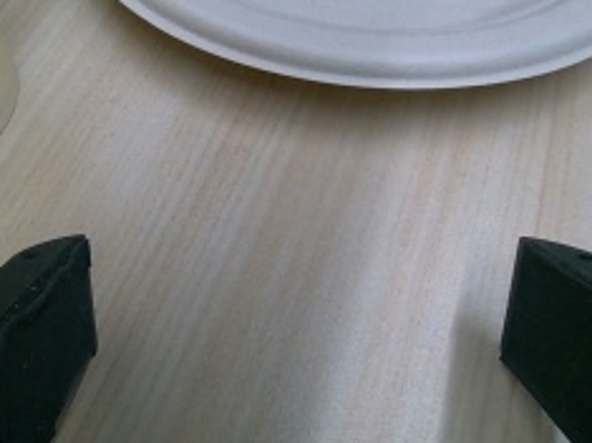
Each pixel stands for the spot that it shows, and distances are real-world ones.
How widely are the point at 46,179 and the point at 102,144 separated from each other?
0.58 inches

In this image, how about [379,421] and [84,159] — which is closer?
[379,421]

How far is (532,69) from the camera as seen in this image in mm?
130

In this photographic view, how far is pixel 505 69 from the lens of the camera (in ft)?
0.421

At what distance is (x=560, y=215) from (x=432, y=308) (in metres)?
0.038

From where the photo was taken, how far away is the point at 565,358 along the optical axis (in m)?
0.078

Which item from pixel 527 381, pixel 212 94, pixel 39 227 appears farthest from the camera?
pixel 212 94

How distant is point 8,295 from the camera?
0.223ft

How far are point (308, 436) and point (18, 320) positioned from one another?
0.179 feet

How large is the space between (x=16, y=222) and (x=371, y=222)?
0.249ft

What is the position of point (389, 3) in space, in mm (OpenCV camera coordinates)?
(25, -59, 153)

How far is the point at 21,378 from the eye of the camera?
0.210 feet

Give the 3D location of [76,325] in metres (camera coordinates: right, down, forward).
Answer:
(-0.033, 0.016, 0.080)

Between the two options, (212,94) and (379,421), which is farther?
(212,94)

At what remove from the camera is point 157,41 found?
0.142 meters

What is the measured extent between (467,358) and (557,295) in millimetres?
31

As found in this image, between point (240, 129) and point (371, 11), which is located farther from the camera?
point (371, 11)

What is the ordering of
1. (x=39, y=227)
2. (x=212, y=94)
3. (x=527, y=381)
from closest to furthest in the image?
1. (x=527, y=381)
2. (x=39, y=227)
3. (x=212, y=94)

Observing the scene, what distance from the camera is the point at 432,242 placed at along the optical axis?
0.384 feet

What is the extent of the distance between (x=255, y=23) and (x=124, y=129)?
0.039 m

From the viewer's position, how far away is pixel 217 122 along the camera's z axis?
0.129 m

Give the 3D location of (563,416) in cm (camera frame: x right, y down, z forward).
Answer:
(3.8, 2.8, 8.0)

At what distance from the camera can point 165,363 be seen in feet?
0.328
